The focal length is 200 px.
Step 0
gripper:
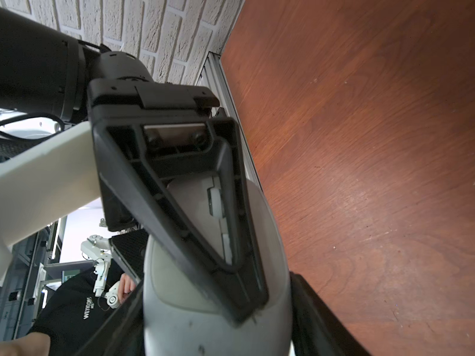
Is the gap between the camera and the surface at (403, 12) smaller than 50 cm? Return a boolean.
True

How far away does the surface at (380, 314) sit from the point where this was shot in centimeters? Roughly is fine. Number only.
22

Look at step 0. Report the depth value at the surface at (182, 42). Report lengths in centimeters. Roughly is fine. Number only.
55

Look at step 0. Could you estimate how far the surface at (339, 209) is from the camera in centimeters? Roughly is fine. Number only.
25

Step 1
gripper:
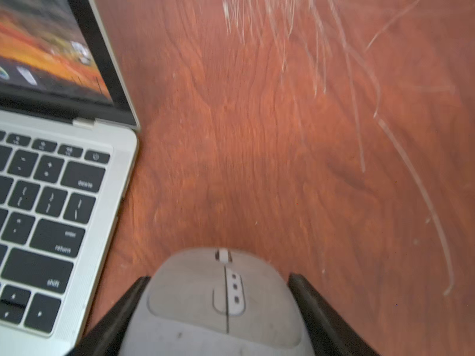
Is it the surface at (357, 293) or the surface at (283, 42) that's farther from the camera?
surface at (283, 42)

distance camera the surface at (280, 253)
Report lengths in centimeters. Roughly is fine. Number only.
13

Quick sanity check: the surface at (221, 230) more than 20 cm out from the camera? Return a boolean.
False

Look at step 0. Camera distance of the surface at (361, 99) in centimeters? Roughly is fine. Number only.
23

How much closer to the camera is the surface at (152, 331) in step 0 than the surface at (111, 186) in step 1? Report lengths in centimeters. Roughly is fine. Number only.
6

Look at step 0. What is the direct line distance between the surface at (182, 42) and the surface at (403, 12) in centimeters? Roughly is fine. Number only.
52

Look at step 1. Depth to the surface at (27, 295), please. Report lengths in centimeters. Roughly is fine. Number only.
11

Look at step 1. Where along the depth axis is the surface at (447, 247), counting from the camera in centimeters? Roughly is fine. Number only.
14

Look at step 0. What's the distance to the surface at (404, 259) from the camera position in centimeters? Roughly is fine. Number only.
20

